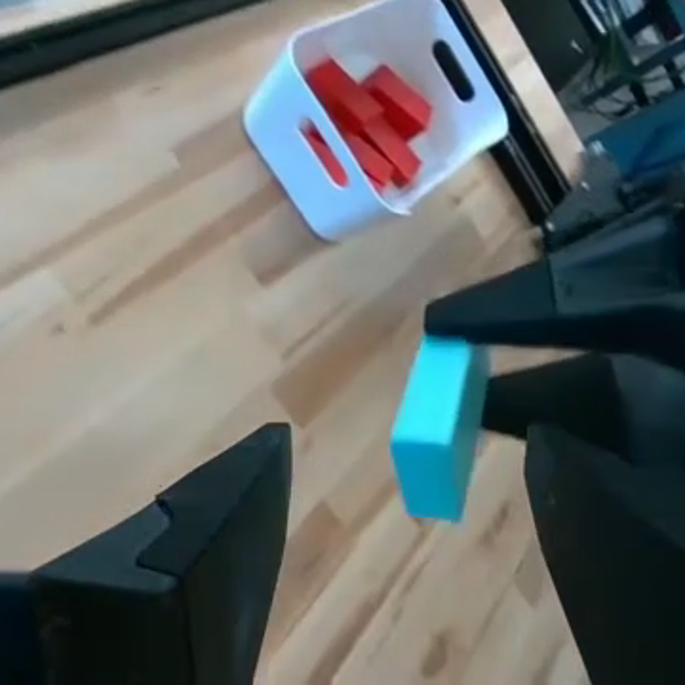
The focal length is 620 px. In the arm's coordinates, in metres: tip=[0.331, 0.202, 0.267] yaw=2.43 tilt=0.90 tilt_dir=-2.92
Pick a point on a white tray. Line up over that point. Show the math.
White tray: at (303, 115)
Where the gripper would land: (63, 524)
Error right in the image: about 0.096 m
Error up in the image: about 0.264 m
Image right, in the arm's axes = (cos(yaw), sin(yaw)) = (cos(2.43), sin(2.43)) = (-0.757, 0.653)
Image up, in the arm's axes = (-sin(yaw), cos(yaw)) = (-0.653, -0.757)
Move = error right * image right + error up * image up = 0.096 * (-0.757, 0.653) + 0.264 * (-0.653, -0.757) = (-0.245, -0.137) m
New position = tip + move = (0.331, 0.202) + (-0.245, -0.137) = (0.086, 0.065) m
Distance to move = sqrt((-0.245)^2 + (-0.137)^2) = 0.281 m
Already lined up (within 0.02 m)? 0.281 >= 0.02, so no
